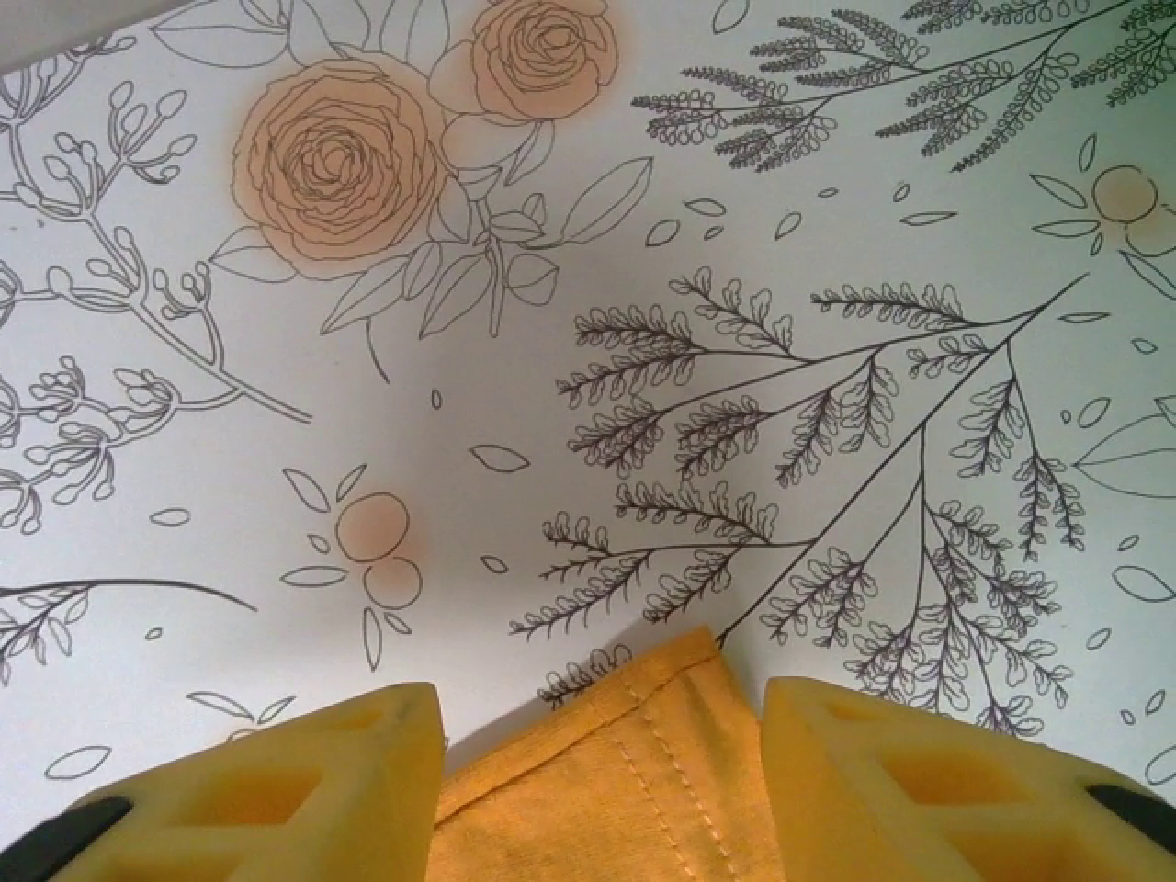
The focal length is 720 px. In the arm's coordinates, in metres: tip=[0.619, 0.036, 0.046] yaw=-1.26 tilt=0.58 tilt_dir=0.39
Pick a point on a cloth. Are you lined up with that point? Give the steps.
Cloth: at (634, 781)
Spot straight below the gripper: (609, 680)
Error right in the picture ≈ 0.003 m
Error up in the picture ≈ -0.016 m
Picture right, in the arm's axes = (cos(yaw), sin(yaw)) = (cos(-1.26), sin(-1.26)) = (0.306, -0.952)
Picture up, in the arm's axes = (-sin(yaw), cos(yaw)) = (0.952, 0.306)
Move = error right × picture right + error up × picture up = 0.003 × (0.306, -0.952) + (-0.016) × (0.952, 0.306) = (-0.014, -0.008) m
New position = tip + move = (0.619, 0.036) + (-0.014, -0.008) = (0.605, 0.028) m
Length of the move = √((-0.014)² + (-0.008)²) = 0.016 m
Lined up (within 0.02 m)? 0.016 < 0.02, so yes
